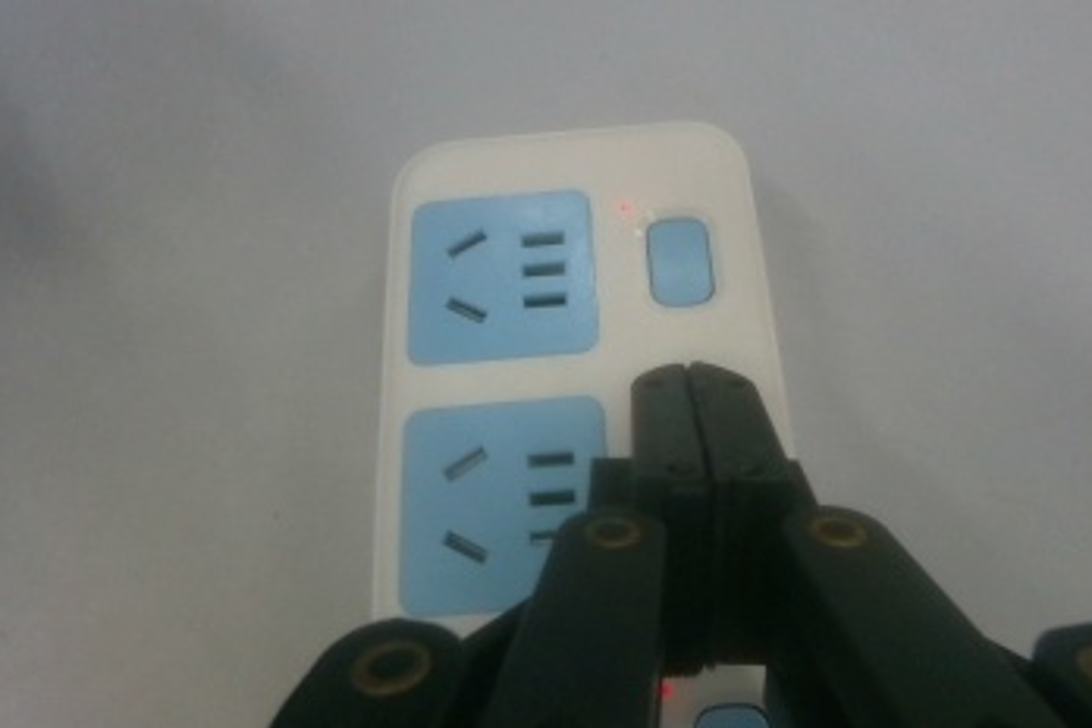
open gripper how much for the blue rocker switch @ (679, 258)? A rough figure will do.
=> 1 cm
Checking: how far is the strip @ (437, 164) from the blue rocker switch @ (679, 258)?
A. 2 cm
B. 5 cm
=> B. 5 cm
